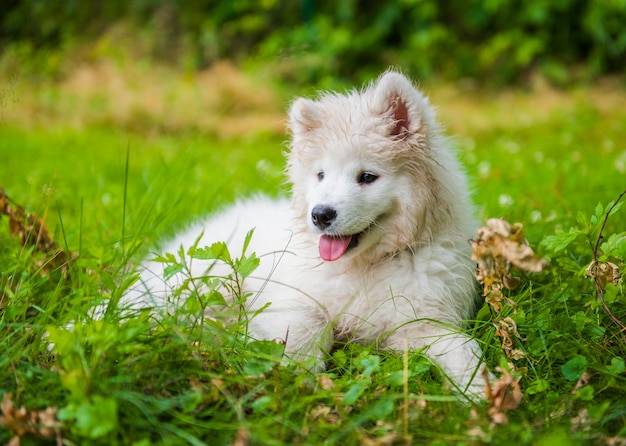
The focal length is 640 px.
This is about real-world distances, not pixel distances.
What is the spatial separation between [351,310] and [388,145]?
688 millimetres

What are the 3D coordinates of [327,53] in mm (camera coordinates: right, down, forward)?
(231, -2695, 10180)

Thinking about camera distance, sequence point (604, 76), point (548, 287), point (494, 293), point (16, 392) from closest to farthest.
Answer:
1. point (16, 392)
2. point (494, 293)
3. point (548, 287)
4. point (604, 76)

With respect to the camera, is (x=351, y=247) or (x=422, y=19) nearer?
(x=351, y=247)

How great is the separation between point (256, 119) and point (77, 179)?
13.5 feet

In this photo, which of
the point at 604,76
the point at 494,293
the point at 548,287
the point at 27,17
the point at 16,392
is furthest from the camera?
the point at 27,17

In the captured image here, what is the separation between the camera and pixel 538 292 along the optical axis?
2832 mm

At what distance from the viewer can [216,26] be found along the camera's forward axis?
11891 millimetres

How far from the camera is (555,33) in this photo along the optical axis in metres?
10.8

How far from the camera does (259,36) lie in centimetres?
1195

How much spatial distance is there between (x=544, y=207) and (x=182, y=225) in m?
2.33

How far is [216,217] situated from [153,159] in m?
3.12

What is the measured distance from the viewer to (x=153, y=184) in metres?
3.85

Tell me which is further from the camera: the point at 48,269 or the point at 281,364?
the point at 48,269

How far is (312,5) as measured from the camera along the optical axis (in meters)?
10.7

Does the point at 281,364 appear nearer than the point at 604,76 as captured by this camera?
Yes

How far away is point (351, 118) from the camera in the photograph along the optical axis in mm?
2654

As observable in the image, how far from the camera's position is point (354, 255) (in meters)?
2.68

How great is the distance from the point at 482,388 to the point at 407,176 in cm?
89

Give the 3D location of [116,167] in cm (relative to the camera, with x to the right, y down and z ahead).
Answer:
(-191, -54, 622)

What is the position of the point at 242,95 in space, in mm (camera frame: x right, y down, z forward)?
(-1052, -1903, 9555)

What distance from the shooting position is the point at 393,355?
246 cm

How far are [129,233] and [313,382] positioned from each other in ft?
4.99
